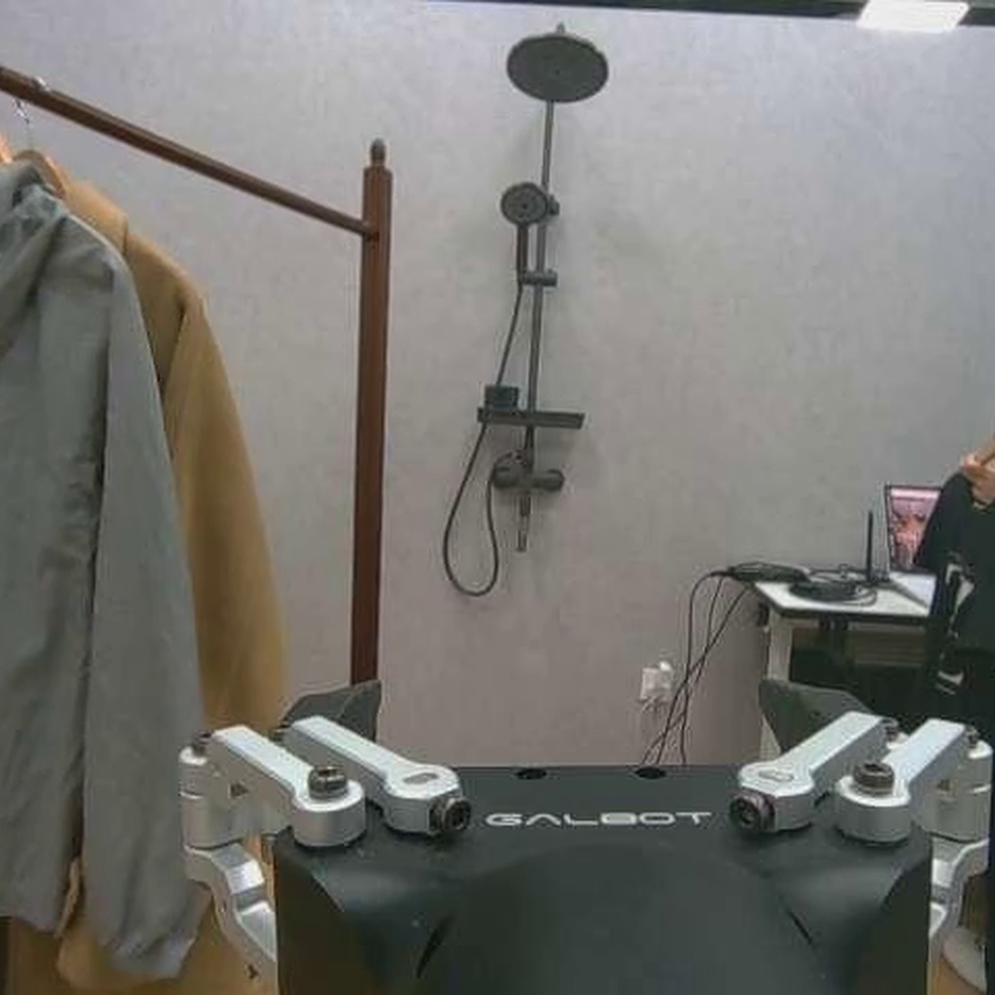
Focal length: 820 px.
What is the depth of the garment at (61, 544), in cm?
75.3
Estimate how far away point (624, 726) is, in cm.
235.1
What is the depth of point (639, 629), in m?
2.320
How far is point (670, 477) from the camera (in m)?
2.275
